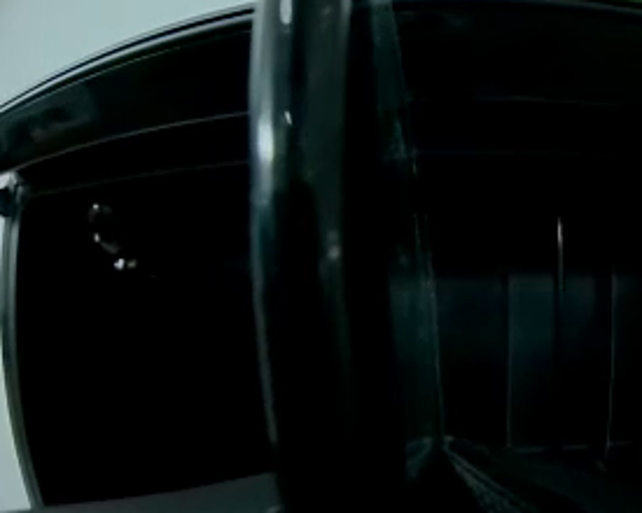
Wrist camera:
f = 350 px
Operator: Where along the depth axis is the spot at (535, 308), counting from the camera?
(a) 383 millimeters (b) 212 millimeters
Robot: a
Operator: how far away is the spot at (570, 285) from the camera in this shot
(a) 366 millimeters (b) 192 millimeters (c) 101 millimeters (d) 696 millimeters
Robot: a
Operator: Depth of the spot at (533, 350) from the viewer?
(a) 659 millimeters (b) 382 millimeters
Robot: b
Operator: What is the depth value of the spot at (610, 385)?
(a) 201 millimeters (b) 338 millimeters
Robot: b
Operator: Quick one: depth of the spot at (512, 399)?
(a) 388 millimeters (b) 824 millimeters (c) 1746 millimeters
Robot: a
Operator: Determine whether the spot at (594, 446) is positioned at a distance of less than 260 millimeters from the camera.
(a) Yes (b) No
Robot: b
Operator: Looking at this photo, what's the depth of the spot at (591, 458)?
(a) 2831 millimeters (b) 672 millimeters (c) 327 millimeters (d) 1379 millimeters
Robot: c
